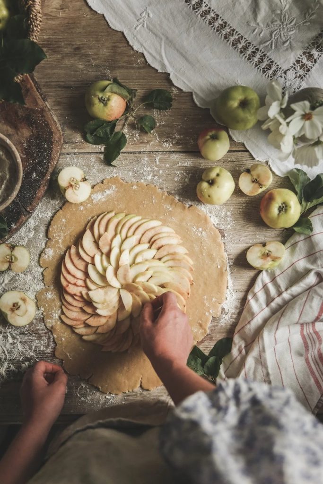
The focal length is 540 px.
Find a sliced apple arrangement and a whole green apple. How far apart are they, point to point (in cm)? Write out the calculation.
Sliced apple arrangement: pixel (120, 277), depth ≈ 84.9 cm
Whole green apple: pixel (237, 107), depth ≈ 83.6 cm
Difference in the image plane ≈ 32.1 cm
Depth difference = 84.9 - 83.6 = 1.3 cm
Total distance = √(difference in the image plane² + depth difference²) = √(32.1² + 1.3²) = 32.1 cm
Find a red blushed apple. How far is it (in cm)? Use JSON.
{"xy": [213, 143], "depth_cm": 85.1}
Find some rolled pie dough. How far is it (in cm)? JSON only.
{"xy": [197, 302], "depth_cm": 87.8}
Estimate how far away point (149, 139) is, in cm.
89.4
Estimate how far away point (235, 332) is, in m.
0.879
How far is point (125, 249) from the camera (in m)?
0.857
